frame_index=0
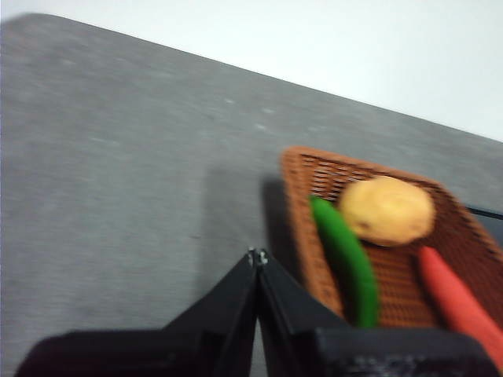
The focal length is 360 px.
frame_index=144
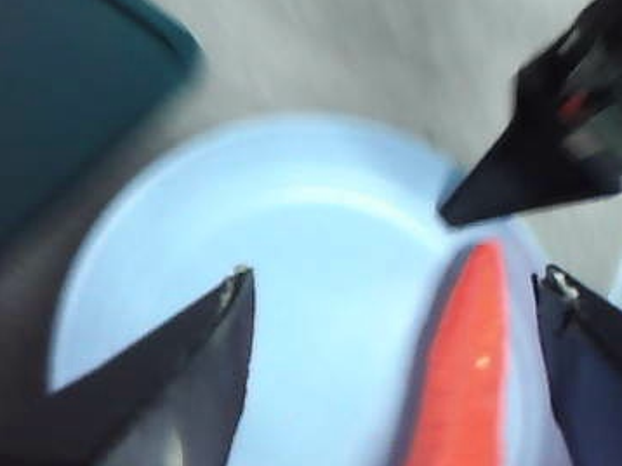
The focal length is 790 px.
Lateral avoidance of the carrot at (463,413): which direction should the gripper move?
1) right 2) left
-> 2
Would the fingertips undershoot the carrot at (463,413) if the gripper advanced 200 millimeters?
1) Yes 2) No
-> 2
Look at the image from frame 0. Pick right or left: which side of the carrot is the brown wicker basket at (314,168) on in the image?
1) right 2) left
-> 2
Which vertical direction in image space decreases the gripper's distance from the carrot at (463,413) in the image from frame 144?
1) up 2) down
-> 2
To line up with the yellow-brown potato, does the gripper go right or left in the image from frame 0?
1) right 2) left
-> 1
